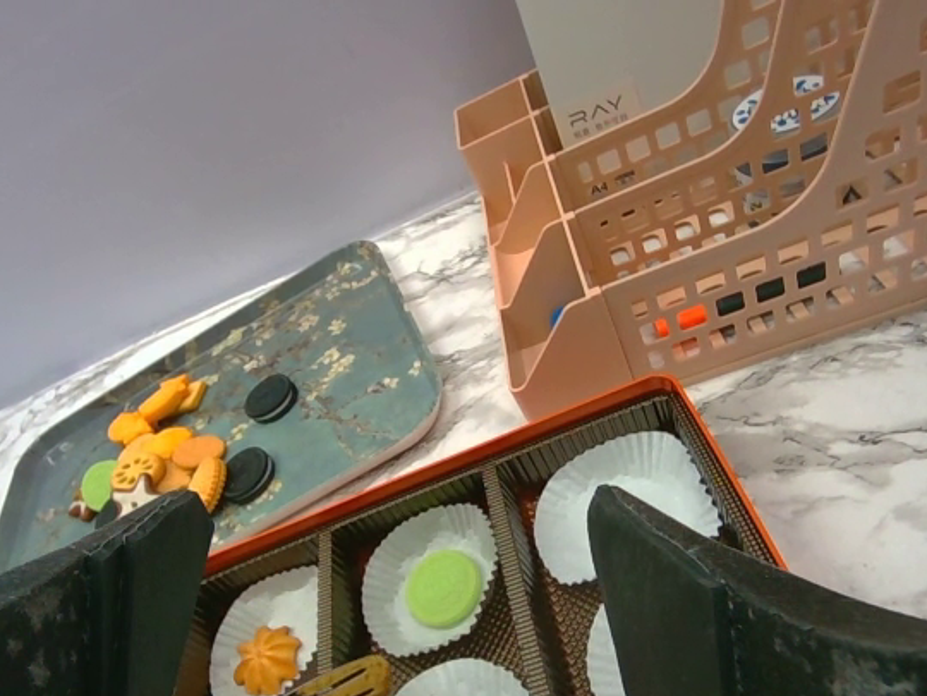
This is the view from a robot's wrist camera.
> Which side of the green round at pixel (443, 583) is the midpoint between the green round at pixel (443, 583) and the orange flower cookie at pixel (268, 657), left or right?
Left.
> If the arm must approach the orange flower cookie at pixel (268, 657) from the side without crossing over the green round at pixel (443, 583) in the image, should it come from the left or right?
Left.
